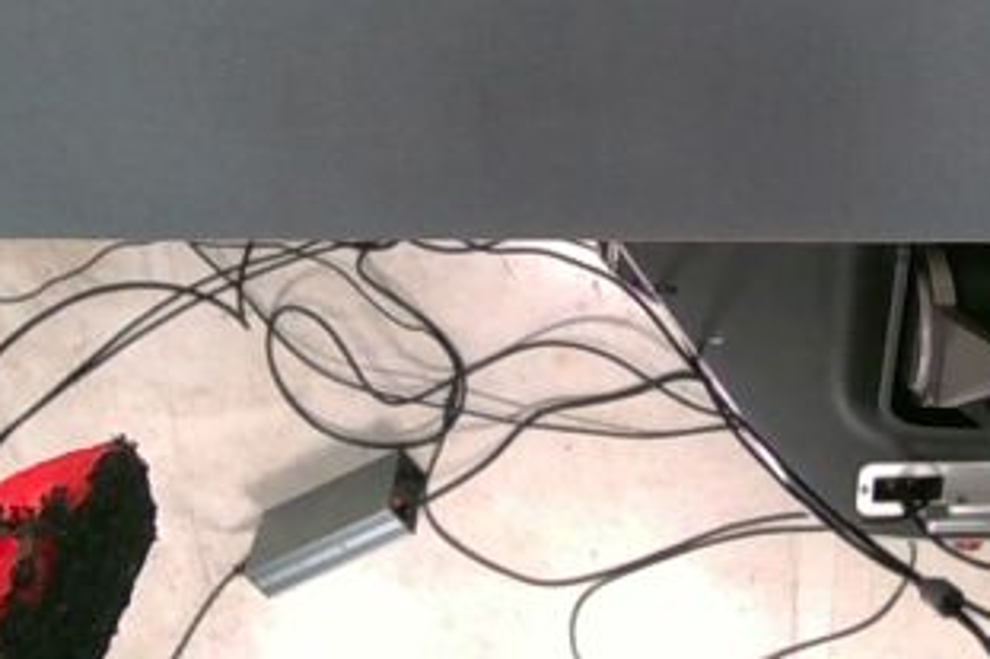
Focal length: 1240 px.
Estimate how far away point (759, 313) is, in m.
0.955
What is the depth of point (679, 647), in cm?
162.7
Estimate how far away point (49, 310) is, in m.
1.303
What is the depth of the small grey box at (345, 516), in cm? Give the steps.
Real span ≈ 23.5 cm
Edges: (245, 563), (424, 480)
Apparent span = √((424 - 245)² + (563 - 480)²) = 197 px
Distance from the camera = focal length × real span / apparent span = 1240 × 23.5 / 197 = 147.9 cm
